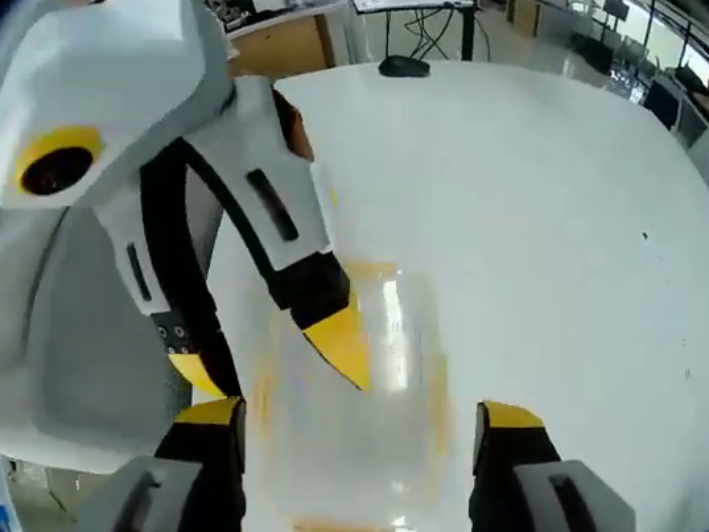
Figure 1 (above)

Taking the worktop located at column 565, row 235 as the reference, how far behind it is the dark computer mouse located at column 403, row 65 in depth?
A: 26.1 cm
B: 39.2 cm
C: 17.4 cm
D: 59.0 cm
C
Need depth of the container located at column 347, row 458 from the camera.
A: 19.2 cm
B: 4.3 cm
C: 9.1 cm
A
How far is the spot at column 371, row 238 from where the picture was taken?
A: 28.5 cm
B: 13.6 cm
A
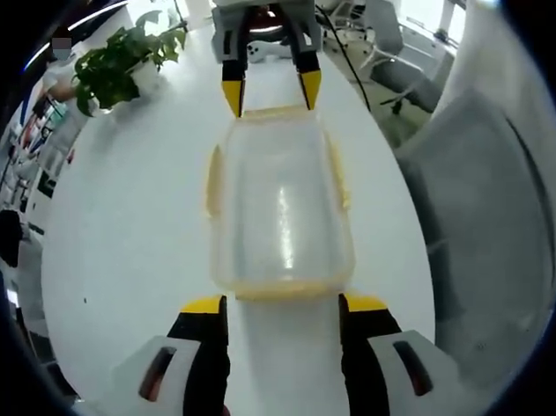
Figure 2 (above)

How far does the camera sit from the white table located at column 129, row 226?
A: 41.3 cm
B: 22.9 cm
B
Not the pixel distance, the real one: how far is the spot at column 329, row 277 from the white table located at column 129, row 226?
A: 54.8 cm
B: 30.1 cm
B
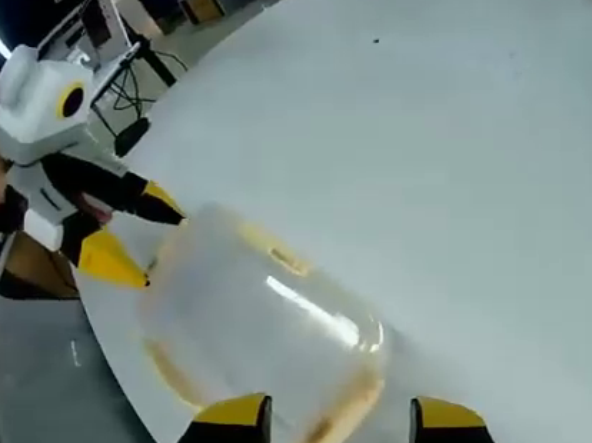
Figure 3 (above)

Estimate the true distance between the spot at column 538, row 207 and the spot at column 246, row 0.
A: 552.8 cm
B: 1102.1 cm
A
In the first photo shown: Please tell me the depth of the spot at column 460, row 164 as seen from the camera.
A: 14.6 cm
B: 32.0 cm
B
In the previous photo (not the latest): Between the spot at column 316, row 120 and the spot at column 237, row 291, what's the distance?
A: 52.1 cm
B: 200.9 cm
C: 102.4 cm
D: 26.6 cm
D
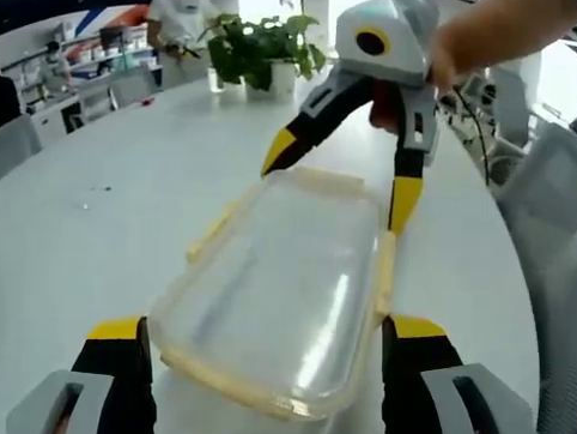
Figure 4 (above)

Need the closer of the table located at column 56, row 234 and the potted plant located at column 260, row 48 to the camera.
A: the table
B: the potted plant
A
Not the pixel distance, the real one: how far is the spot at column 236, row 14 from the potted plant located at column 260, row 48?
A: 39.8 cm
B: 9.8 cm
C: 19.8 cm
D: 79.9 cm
C
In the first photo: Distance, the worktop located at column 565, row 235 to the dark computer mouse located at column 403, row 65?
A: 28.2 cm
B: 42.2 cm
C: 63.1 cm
B
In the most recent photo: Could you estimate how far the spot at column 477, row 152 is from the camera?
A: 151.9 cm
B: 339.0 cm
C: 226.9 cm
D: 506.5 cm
C
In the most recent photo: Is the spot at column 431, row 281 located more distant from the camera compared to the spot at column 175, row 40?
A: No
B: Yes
A
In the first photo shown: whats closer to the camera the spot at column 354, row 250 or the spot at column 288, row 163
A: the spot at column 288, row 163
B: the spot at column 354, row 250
A
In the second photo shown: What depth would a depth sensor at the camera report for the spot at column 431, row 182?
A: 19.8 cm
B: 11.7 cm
A
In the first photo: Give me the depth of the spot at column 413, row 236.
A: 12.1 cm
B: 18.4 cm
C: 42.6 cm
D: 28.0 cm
D
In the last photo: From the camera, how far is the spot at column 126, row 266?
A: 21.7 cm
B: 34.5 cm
A
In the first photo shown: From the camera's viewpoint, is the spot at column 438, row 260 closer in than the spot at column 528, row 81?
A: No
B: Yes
B
